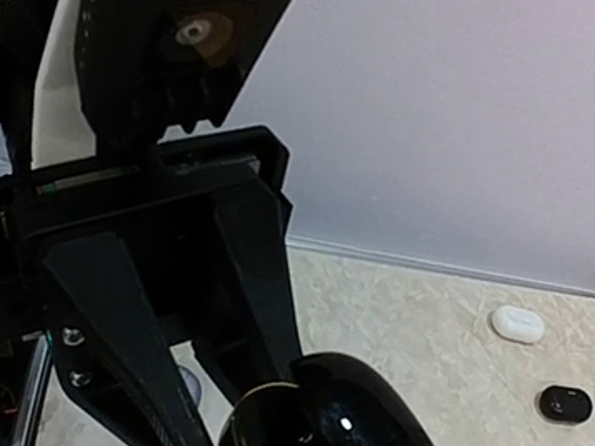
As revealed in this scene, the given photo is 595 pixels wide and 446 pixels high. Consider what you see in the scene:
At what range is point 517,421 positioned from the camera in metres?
0.515

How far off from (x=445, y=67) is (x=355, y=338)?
0.273 meters

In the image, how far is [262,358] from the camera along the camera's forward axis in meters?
0.135

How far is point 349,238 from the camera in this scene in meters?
0.673

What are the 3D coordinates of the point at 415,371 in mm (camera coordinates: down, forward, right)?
(143, 526, 114)

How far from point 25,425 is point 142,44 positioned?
37.5 centimetres

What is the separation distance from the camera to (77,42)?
111 mm

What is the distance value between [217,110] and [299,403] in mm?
67

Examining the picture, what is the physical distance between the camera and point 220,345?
0.538 feet

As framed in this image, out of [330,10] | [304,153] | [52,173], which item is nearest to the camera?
[52,173]

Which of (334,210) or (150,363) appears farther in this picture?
(334,210)

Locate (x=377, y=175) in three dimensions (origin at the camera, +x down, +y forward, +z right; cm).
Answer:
(-5.1, 60.7, 8.6)

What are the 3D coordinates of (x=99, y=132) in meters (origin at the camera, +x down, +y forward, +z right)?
(-0.021, 0.122, -0.045)

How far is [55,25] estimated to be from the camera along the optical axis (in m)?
0.118

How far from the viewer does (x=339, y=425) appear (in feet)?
0.343

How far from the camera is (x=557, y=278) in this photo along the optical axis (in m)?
0.746

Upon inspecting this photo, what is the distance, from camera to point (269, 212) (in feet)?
0.510

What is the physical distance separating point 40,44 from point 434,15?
0.393 m

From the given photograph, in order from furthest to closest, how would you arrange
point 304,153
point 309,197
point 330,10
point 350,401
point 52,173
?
1. point 309,197
2. point 304,153
3. point 330,10
4. point 52,173
5. point 350,401

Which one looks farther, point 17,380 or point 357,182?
point 357,182

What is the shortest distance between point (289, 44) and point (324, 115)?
8.5cm

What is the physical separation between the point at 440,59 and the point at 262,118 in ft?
0.599

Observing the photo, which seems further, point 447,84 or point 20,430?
point 447,84
